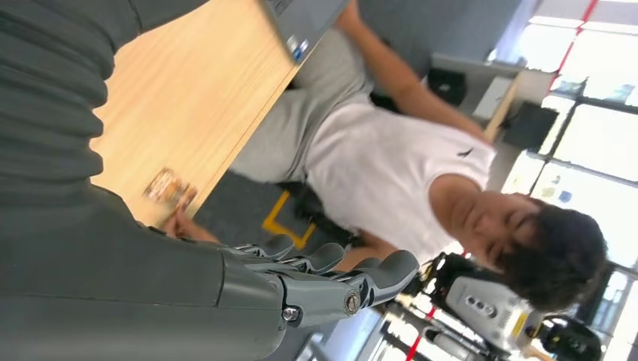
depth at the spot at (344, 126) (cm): 97.4
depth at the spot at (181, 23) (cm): 44.6
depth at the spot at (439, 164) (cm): 79.3
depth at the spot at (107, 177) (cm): 44.1
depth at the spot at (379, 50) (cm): 101.2
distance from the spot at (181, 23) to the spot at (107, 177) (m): 0.236
